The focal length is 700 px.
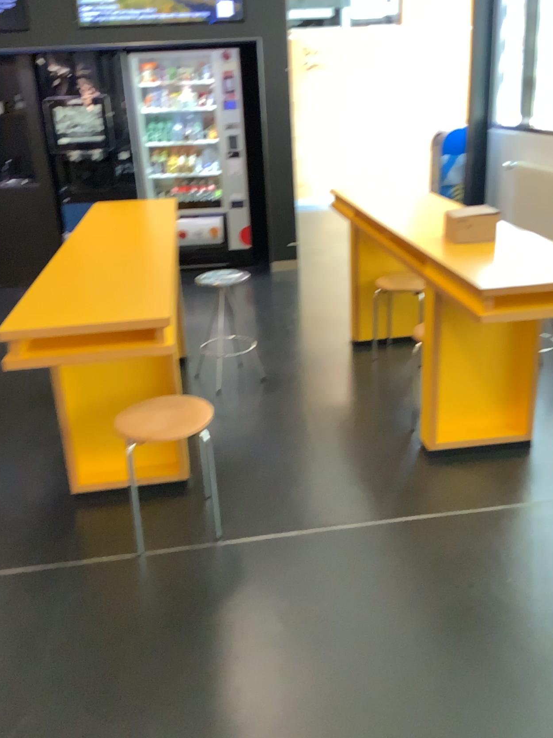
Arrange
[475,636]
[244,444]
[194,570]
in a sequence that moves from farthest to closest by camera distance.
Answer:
[244,444] → [194,570] → [475,636]

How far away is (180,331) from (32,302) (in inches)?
88.2

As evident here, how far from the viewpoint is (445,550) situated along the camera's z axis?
2442mm

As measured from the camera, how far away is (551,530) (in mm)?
2517

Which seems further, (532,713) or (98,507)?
(98,507)

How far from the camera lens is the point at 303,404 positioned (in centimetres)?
359

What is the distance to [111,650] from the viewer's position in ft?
6.91

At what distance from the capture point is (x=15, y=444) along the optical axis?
11.1ft

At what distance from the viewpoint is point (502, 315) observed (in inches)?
91.6

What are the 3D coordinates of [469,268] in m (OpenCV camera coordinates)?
(0.71, -0.37, 2.54)

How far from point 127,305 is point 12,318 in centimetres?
37

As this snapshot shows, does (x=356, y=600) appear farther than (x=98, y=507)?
No

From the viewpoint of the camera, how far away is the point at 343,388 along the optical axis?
12.4 ft

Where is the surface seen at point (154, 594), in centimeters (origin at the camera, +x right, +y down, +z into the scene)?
(-40, 73, 232)

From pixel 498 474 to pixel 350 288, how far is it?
1590mm

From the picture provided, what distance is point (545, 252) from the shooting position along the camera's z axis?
8.70 ft

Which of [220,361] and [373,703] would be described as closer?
[373,703]

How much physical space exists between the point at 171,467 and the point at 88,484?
34 centimetres

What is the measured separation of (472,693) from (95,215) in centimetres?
302

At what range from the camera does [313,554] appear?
2472 millimetres

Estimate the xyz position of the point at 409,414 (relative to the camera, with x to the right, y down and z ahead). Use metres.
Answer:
(0.66, 0.22, 3.45)

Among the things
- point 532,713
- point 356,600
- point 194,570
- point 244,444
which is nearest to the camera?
point 532,713

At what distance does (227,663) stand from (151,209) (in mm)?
2546
